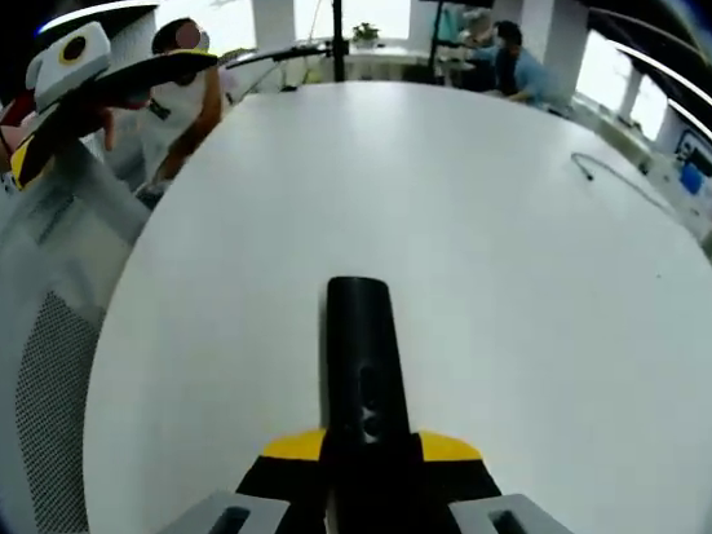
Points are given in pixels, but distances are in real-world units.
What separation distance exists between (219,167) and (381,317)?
29.0cm

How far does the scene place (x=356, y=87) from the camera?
1.844 feet

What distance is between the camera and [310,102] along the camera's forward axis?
0.466 m

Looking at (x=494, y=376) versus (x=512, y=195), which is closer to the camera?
(x=494, y=376)

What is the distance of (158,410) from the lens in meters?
0.117

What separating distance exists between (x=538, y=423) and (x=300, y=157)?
331 millimetres

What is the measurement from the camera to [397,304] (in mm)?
166

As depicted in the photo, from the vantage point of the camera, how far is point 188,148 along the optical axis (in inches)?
29.36

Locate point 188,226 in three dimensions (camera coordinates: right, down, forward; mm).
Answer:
(-159, -42, 224)

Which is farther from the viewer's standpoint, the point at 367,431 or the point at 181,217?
the point at 181,217

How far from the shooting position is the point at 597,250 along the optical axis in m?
0.206

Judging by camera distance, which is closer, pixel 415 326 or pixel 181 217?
pixel 415 326

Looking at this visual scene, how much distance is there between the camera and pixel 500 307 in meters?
0.163

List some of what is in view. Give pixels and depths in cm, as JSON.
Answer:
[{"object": "remote control", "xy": [367, 407], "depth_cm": 10.2}, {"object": "counter", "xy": [509, 265], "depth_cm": 18.7}]

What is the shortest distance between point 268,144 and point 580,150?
2.087 ft

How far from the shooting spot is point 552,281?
0.582ft

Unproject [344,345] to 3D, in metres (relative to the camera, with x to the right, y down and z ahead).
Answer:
(-0.006, 0.036, 0.122)

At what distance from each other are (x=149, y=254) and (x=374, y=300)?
216 mm
